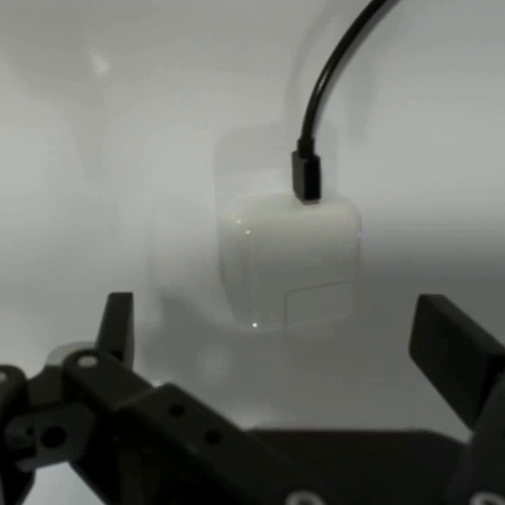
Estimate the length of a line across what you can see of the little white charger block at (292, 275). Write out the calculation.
Physical size ≈ 4.9 cm
Opposite edges: (286, 191), (297, 325)
Apparent size = √((297 − 286)² + (325 − 191)²) = 134 px
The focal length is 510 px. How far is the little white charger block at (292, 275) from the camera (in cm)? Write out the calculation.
Depth = focal length × physical size / apparent size = 510 × 4.9 / 134 = 18.6 cm
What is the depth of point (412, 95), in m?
0.19
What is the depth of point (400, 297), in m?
0.22
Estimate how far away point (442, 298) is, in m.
0.15
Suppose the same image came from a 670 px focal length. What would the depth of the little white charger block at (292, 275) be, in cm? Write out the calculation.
Depth = focal length × physical size / apparent size = 670 × 4.9 / 134 = 24.5 cm
